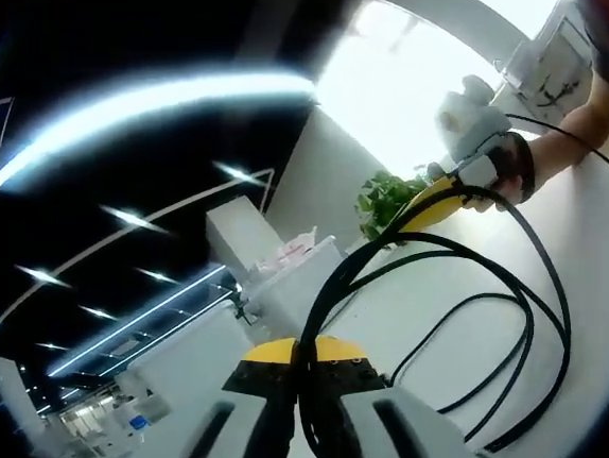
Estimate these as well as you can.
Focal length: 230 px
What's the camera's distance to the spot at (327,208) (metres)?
Looks like 3.378 metres.

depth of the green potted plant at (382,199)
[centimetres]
It's 92.5 centimetres away.

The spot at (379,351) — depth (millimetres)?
Roughly 298 millimetres from the viewpoint.

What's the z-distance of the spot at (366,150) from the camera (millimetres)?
2532 millimetres.

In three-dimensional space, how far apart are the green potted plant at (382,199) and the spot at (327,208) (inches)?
I'd say 96.8 inches.

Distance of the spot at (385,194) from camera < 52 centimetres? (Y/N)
N

